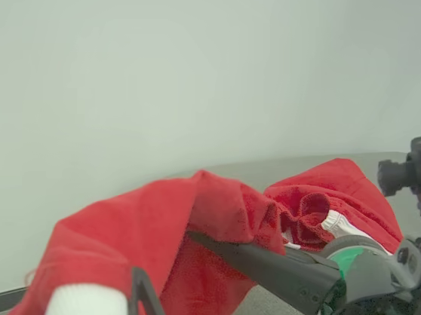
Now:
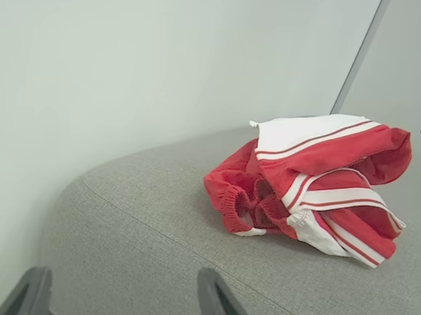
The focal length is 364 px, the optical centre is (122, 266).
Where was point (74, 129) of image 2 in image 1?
[164, 142]
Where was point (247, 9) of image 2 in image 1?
[342, 50]
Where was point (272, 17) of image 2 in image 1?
[370, 58]
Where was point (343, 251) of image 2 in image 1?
hidden
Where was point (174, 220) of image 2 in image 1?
hidden
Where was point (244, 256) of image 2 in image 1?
hidden
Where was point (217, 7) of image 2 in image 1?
[311, 48]
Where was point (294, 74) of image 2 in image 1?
[392, 110]
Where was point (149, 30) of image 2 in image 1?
[241, 67]
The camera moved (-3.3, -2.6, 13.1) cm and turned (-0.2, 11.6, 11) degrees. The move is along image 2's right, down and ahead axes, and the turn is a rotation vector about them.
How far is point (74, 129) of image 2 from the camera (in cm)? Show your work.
Match in image 1: (164, 142)
Lens distortion: small
Without the rotation = (164, 142) rotated by (0.2, -11.6, -11) degrees = (66, 141)
Parallax in y = 141 − 129 = 12 px
Pixels from centre = 141 − 266 = -125 px
Depth = (focal length × move down − pixels from centre × move ahead) ÷ parallax = (364 × (-2.6) − (-125) × 13.1) ÷ 12 = (-946.4 − (-1637.5)) ÷ 12 = 691.1 ÷ 12 = 57.6 cm
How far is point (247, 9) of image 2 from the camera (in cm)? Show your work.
Match in image 1: (342, 50)
Lens distortion: too large to triangulate
Estimated depth ≈ 71.3 cm
